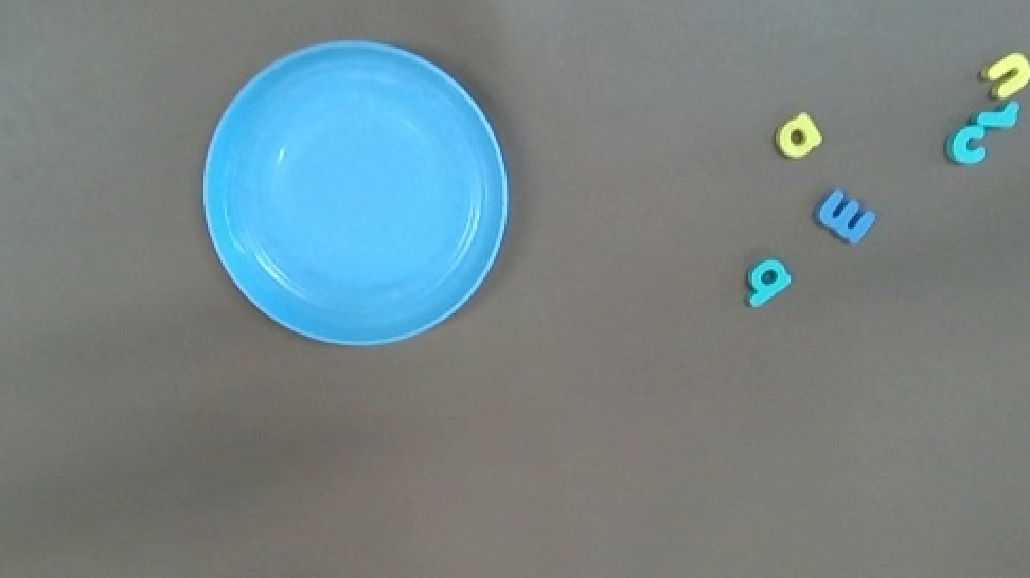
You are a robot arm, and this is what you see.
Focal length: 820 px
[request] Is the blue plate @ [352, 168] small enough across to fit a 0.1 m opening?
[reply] No
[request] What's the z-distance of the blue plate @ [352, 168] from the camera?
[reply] 54.6 cm
